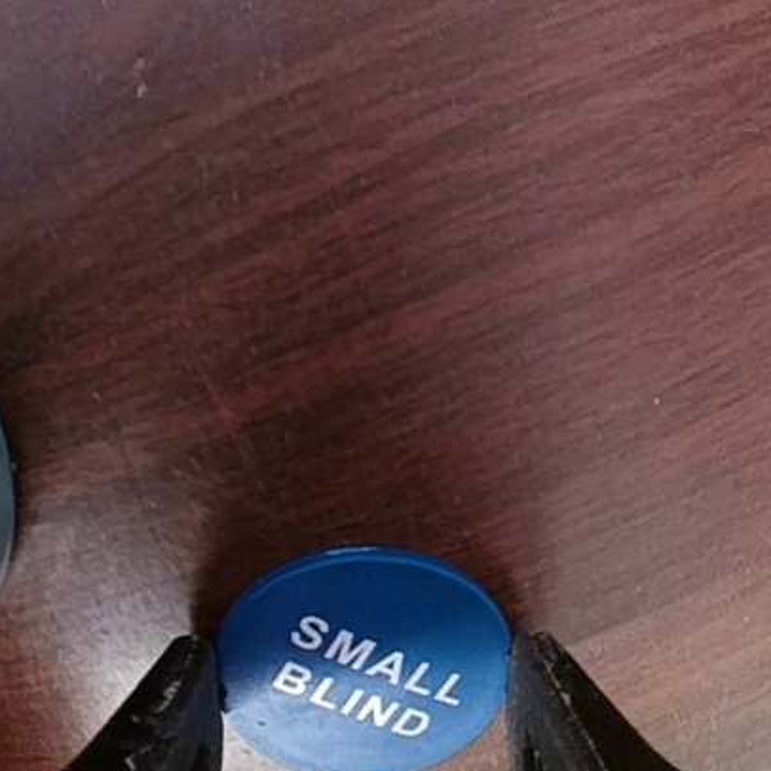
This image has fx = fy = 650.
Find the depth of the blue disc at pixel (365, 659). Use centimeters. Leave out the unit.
9
